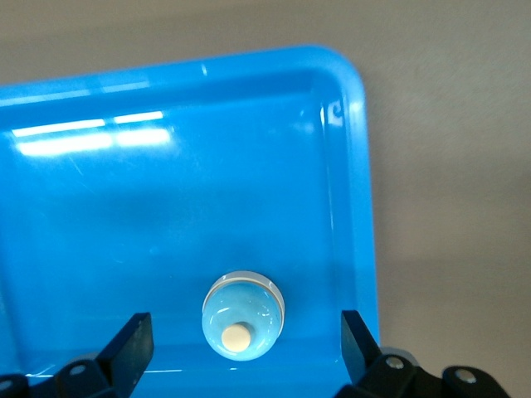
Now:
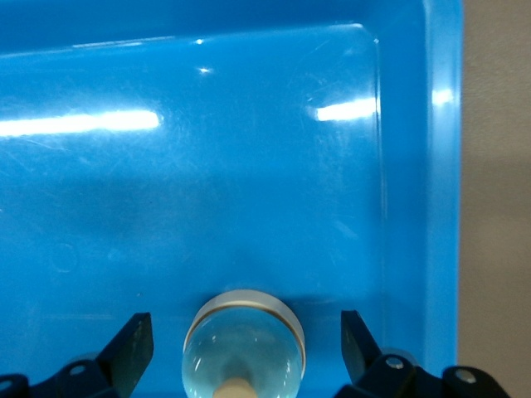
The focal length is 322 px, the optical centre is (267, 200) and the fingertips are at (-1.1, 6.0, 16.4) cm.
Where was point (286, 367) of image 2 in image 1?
[270, 321]
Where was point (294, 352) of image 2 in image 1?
[276, 311]
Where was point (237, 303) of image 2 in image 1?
[237, 279]
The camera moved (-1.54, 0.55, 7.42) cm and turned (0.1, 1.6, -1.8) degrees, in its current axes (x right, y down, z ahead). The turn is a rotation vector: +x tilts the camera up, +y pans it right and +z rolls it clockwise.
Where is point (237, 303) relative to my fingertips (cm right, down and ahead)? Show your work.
In image 1: (237, 279)
Lens distortion: small
Corrected for the turn = (237, 279) rotated by (-0.1, -1.6, 1.8) degrees = (225, 279)
Parallax in y = 279 - 303 = -24 px
Pixels from centre = 279 - 200 = 79 px
Depth = (focal length * move down - pixels from centre * move ahead) / parallax = (322 * 0.55 - 79 * 7.42) / (-24) = (177.1 - 586.18) / (-24) = -409.08 / (-24) = 17.0 cm
Right of the camera = (x - centre x) * depth / focal length = (237 - 267) * 17.0 / 322 = -1.6 cm
Down from the camera = (y - centre y) * depth / focal length = (303 - 200) * 17.0 / 322 = 5.4 cm
From the fingertips = (right, down, depth) - fingertips = (-1.6, 5.4, 17.0) - (-1.1, 6.0, 16.4) = (-0.5, -0.6, 0.6) cm
Between the fingers? maybe
